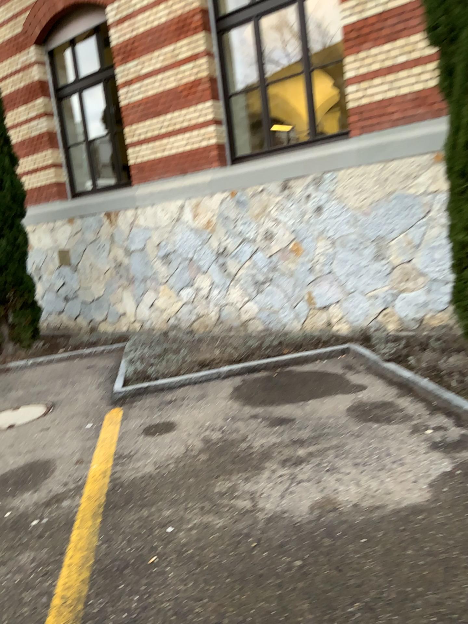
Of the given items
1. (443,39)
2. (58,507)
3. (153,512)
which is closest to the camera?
(153,512)

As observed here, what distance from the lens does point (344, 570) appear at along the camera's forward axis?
2.01 meters

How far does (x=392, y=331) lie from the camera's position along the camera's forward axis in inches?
185

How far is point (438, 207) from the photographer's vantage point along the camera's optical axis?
4.65m

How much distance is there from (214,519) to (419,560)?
0.97m

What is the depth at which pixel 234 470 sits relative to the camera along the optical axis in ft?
9.80

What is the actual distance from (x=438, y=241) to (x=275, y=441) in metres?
2.55

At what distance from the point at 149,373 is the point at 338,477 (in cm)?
262

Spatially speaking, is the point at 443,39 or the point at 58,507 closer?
the point at 58,507

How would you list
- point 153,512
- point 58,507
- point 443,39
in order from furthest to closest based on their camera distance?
point 443,39 → point 58,507 → point 153,512

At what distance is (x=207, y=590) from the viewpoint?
6.55 ft

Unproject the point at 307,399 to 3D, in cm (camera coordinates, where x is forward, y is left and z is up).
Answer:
(395, -57, -73)

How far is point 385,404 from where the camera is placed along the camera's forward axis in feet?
11.8

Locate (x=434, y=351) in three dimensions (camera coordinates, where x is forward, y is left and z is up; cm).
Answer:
(388, -151, -34)

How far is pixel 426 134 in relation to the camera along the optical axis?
4.91 meters

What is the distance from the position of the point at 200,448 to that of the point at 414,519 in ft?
4.95

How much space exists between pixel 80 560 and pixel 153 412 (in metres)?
1.89

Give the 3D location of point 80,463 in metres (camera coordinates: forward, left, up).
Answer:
(3.47, 1.03, -1.06)

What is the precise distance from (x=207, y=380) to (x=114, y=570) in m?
2.59

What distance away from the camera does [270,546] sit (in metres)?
2.25

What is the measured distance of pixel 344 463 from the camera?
9.38ft
